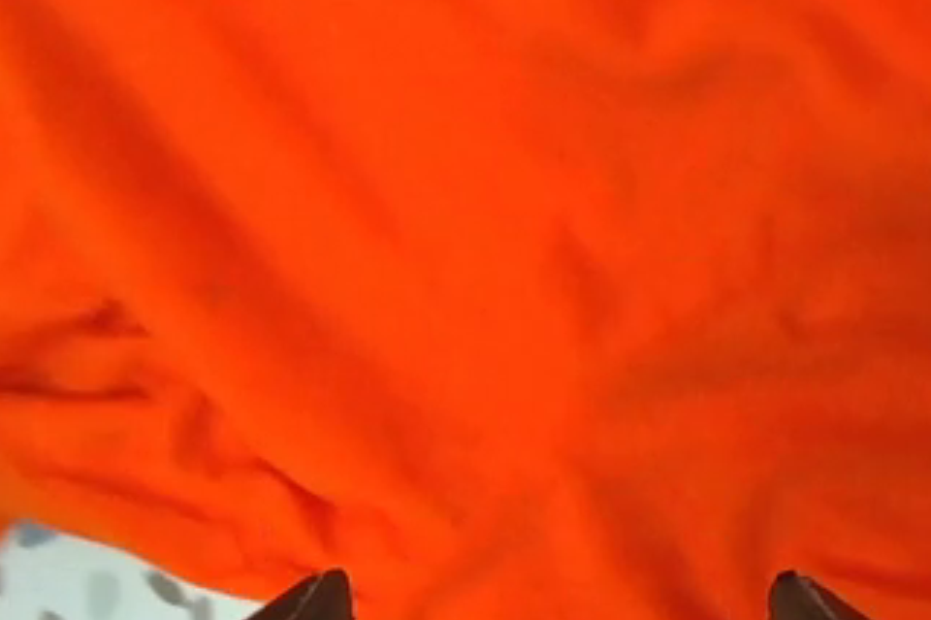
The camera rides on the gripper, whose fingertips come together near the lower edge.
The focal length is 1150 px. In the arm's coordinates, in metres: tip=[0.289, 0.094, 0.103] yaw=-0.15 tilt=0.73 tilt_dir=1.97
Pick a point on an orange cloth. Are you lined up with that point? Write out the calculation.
Orange cloth: at (586, 193)
Where the gripper would land if lowered straight down: (749, 449)
Gap right in the image ≈ -0.035 m
Gap up in the image ≈ 0.048 m
Image right, in the arm's axes = (cos(yaw), sin(yaw)) = (cos(-0.15), sin(-0.15)) = (0.989, -0.149)
Image up, in the arm's axes = (-sin(yaw), cos(yaw)) = (0.149, 0.989)
Move = gap right · image right + gap up · image up = -0.035 · (0.989, -0.149) + 0.048 · (0.149, 0.989) = (-0.027, 0.053) m
New position = tip + move = (0.289, 0.094) + (-0.027, 0.053) = (0.262, 0.147) m
Length of the move = √((-0.027)² + 0.053²) = 0.059 m
Lined up (within 0.02 m)? 0.059 ≥ 0.02, so no
